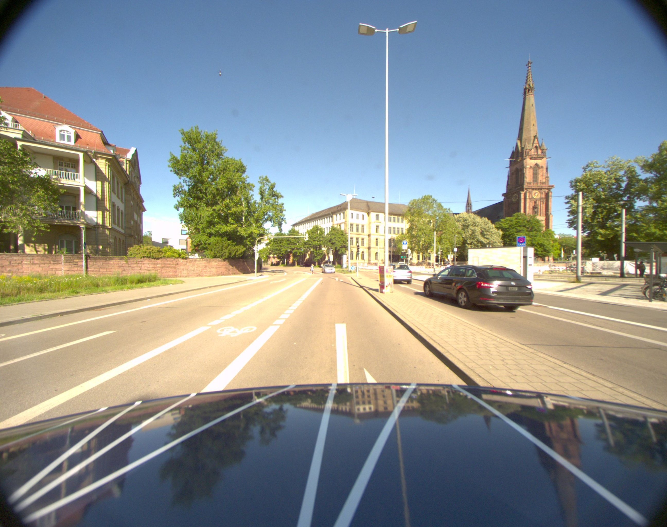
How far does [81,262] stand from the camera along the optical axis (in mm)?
19985

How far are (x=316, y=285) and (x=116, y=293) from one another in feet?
38.9

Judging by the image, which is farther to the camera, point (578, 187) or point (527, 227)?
point (527, 227)

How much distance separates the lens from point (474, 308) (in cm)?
832

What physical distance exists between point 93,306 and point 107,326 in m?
4.14

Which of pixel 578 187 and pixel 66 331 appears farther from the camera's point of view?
pixel 578 187

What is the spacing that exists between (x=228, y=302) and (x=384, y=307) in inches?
283

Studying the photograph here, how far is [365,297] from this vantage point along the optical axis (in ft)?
37.1

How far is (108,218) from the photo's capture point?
29981mm

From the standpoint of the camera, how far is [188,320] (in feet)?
24.6

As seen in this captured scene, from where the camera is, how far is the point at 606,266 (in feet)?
101

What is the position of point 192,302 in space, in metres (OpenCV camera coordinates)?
(-6.72, 1.72, 11.04)

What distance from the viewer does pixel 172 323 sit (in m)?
7.20

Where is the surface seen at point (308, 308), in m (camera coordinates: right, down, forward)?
(-1.02, 1.63, 9.01)

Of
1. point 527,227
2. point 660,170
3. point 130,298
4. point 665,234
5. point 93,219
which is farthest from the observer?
point 527,227

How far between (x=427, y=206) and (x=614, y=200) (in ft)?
109

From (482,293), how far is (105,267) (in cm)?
2871

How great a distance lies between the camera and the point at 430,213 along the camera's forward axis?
209 feet

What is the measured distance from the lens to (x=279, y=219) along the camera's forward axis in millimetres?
35046

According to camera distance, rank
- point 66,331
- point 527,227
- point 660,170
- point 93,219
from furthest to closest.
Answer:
point 527,227
point 660,170
point 93,219
point 66,331

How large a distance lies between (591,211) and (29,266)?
234 ft

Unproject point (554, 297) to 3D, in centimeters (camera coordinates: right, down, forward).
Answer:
(1085, 154, 1157)

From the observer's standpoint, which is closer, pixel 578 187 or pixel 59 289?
pixel 59 289
